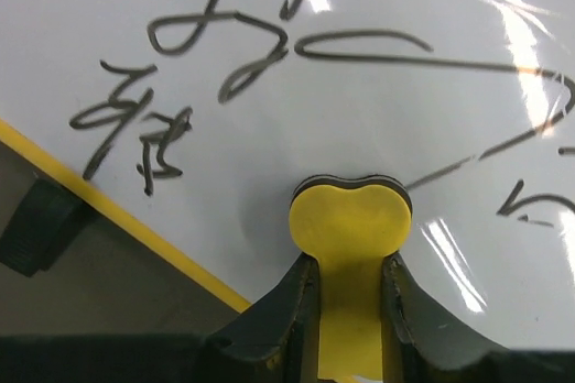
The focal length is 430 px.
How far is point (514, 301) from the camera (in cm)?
16.2
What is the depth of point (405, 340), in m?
0.079
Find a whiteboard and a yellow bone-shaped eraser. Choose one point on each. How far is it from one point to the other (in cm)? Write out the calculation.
Whiteboard: pixel (512, 79), depth ~ 13.8 cm
Yellow bone-shaped eraser: pixel (348, 222), depth ~ 12.9 cm
Gap in the image plane ~ 7.0 cm
Depth gap = 13.8 - 12.9 = 0.9 cm
Distance = sqrt(gap in the image plane**2 + depth gap**2) = sqrt(7.0**2 + 0.9**2) = 7.1 cm
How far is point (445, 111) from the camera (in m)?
0.139
